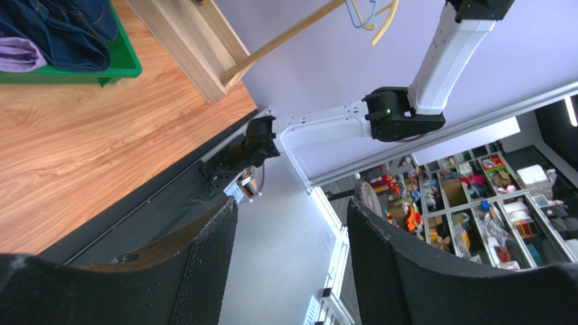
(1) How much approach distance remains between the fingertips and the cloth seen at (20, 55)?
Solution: Approx. 230mm.
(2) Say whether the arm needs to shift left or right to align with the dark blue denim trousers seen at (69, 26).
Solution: Left.
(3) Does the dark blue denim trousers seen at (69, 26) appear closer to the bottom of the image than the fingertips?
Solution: No.
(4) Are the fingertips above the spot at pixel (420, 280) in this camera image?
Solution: Yes.
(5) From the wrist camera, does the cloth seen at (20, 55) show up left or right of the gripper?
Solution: Left.
